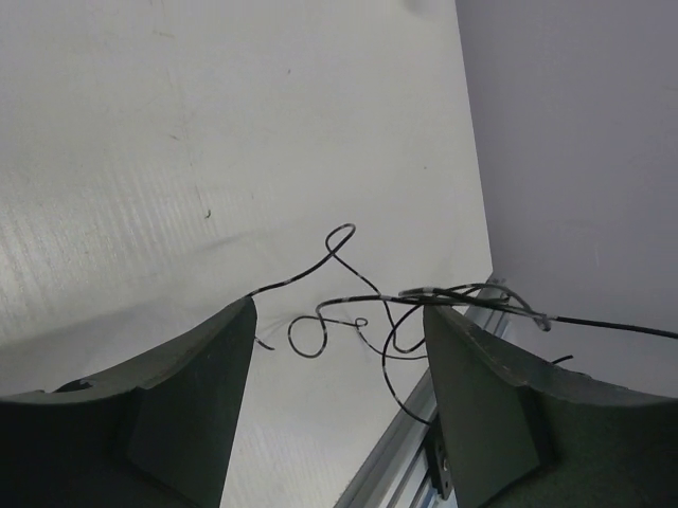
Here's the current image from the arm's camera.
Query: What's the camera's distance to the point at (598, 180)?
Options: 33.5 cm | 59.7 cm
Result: 59.7 cm
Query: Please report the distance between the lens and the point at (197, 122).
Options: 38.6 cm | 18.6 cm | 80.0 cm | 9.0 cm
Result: 18.6 cm
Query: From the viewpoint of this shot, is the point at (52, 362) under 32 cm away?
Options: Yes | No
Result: Yes
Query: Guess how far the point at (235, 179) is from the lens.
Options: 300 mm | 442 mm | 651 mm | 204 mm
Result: 204 mm
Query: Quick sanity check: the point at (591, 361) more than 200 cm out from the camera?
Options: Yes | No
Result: No
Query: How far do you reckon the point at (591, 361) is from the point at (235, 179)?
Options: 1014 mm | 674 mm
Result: 674 mm
